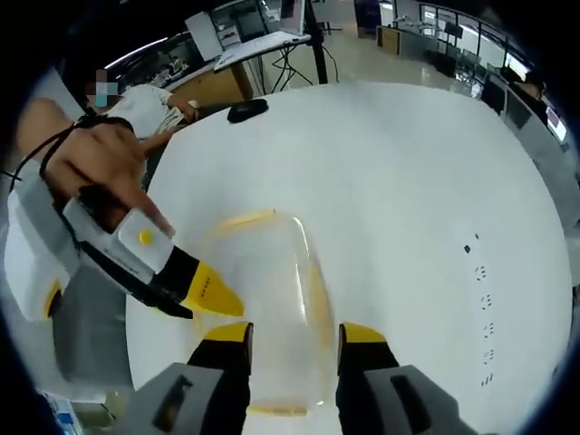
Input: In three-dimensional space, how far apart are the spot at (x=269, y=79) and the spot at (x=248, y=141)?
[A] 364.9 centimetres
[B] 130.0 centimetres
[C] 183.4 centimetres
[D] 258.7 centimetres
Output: C
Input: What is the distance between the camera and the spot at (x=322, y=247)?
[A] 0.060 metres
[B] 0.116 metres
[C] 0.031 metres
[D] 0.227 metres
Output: D
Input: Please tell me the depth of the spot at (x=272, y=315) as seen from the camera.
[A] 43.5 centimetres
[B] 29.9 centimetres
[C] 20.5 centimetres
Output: C
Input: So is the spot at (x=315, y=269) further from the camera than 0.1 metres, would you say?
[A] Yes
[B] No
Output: A
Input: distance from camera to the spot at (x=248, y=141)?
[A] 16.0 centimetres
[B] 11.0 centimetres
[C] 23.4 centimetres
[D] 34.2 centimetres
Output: D
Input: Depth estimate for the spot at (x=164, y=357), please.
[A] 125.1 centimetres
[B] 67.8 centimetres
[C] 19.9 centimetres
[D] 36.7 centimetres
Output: C
